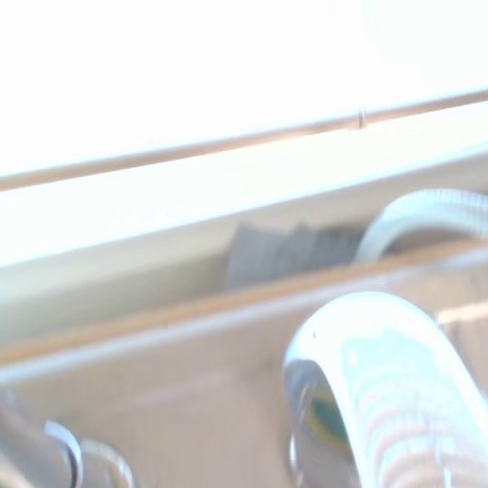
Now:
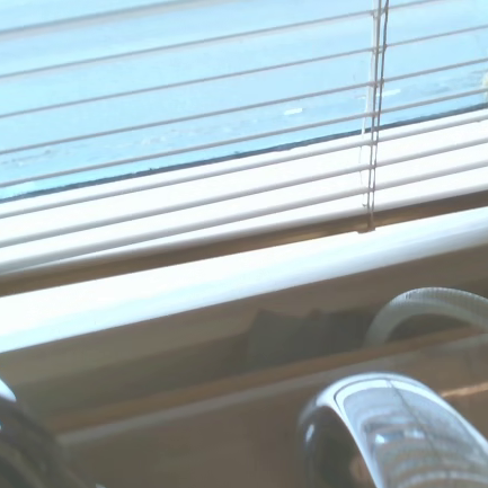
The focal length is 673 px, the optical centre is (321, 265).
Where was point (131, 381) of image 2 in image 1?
[96, 302]
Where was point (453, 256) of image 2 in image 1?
[459, 161]
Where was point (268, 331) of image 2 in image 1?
[250, 247]
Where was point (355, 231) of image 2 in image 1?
[345, 128]
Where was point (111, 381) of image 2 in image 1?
[73, 302]
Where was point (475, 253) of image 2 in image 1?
[483, 157]
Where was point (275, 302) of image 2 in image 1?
[257, 214]
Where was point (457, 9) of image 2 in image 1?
out of view
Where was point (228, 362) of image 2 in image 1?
[205, 280]
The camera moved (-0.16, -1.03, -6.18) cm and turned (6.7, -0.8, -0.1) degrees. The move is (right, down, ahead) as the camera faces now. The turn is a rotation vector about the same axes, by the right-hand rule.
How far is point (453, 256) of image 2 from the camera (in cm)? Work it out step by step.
Match in image 1: (459, 161)
Lens distortion: small
Corrected for the turn = (459, 161) rotated by (-6.7, 0.8, 0.1) degrees = (467, 241)
Parallax in y = 241 - 256 = -15 px
Pixels from centre = 241 - 265 = -24 px
Depth = (focal length · move down - pixels from centre · move ahead) / parallax = (673 · (-1.03) - (-24) · (-6.18)) / (-15) = (-693.19 - 148.32) / (-15) = -841.51 / (-15) = 56.1 cm
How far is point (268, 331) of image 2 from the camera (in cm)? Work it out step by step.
Match in image 1: (250, 247)
Lens distortion: small
Corrected for the turn = (250, 247) rotated by (-6.7, 0.8, 0.1) degrees = (259, 326)
Parallax in x = 259 - 268 = -9 px, too small to triangulate
Depth ≈ 54.9 cm
